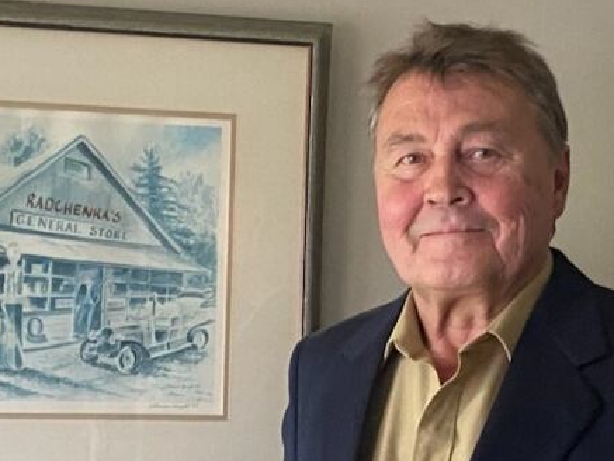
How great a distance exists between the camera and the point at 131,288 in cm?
130

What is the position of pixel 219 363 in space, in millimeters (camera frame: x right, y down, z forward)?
(-105, 160, 1321)

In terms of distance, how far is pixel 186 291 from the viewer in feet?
4.31

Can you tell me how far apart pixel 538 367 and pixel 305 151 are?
446 millimetres

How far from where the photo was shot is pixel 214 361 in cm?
132

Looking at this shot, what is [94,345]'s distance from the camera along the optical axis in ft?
4.24

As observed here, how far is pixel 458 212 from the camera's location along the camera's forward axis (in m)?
1.04

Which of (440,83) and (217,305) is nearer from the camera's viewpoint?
(440,83)

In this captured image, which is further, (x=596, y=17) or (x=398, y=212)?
(x=596, y=17)

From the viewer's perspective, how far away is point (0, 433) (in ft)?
4.15

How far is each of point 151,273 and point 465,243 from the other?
1.42 ft

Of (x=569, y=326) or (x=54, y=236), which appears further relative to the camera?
(x=54, y=236)

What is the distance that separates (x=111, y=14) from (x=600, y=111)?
63cm

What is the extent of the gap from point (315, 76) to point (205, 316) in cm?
32

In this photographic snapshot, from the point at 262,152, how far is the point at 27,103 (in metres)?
0.28

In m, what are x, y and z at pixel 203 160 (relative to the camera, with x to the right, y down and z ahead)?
(-0.12, -0.08, 1.32)

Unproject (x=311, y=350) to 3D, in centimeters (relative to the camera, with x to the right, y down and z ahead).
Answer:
(0, 14, 124)

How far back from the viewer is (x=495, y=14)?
1405 millimetres

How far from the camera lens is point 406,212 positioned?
3.53 ft

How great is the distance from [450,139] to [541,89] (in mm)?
105

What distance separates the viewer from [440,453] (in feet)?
3.38
